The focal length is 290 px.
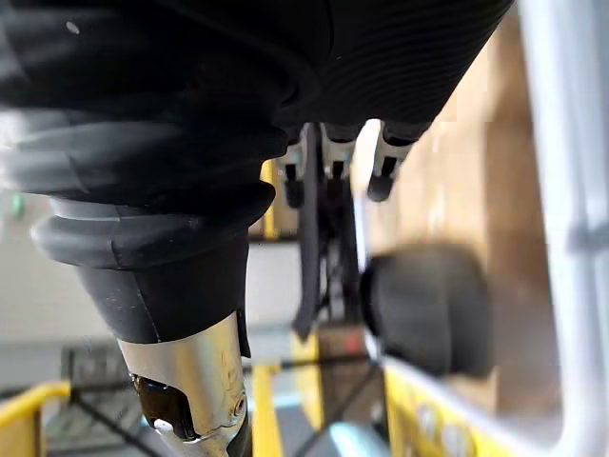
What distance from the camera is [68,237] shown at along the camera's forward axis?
0.170ft

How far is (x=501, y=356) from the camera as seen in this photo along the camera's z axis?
0.639ft

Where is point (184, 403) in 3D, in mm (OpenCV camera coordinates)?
(-30, 43, 76)

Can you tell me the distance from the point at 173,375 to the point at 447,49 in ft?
0.329

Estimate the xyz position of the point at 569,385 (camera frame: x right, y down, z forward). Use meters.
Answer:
(0.151, 0.081, 0.157)

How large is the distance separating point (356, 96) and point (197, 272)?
6.0 centimetres

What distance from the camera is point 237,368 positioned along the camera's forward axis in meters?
0.083

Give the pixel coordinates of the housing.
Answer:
(429, 304)

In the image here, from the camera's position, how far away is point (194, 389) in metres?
0.075

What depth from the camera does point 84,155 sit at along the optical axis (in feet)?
0.148

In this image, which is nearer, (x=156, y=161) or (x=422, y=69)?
(x=156, y=161)

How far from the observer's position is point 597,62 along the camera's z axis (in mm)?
131

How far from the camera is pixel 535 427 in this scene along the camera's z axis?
6.85 inches

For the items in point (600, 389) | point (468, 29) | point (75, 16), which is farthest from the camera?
point (600, 389)

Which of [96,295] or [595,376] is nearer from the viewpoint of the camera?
[96,295]

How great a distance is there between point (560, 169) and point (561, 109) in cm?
3.1

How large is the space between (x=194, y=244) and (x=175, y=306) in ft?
0.055

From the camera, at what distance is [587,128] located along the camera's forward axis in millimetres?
139
